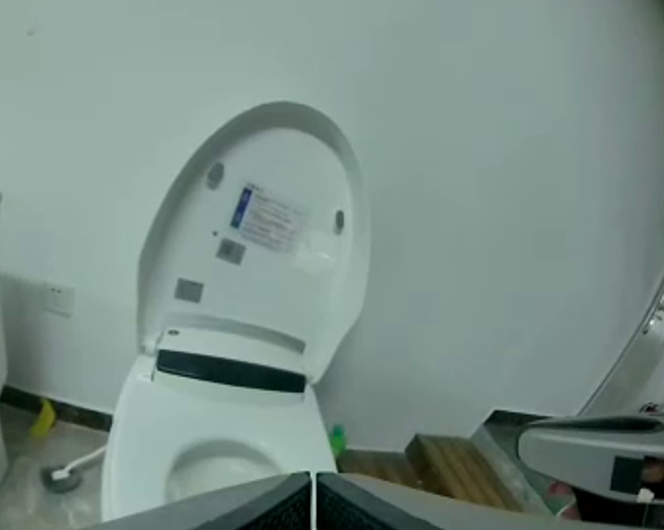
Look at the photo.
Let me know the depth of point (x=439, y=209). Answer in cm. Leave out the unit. 78.1
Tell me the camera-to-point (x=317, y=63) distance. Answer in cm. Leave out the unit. 61.2
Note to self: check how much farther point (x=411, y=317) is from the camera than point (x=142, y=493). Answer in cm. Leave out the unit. 58.2
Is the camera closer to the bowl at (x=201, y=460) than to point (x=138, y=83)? Yes
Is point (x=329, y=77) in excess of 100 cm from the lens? No
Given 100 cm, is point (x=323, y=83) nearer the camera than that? Yes
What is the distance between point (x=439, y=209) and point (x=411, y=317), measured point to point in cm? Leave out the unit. 31.6
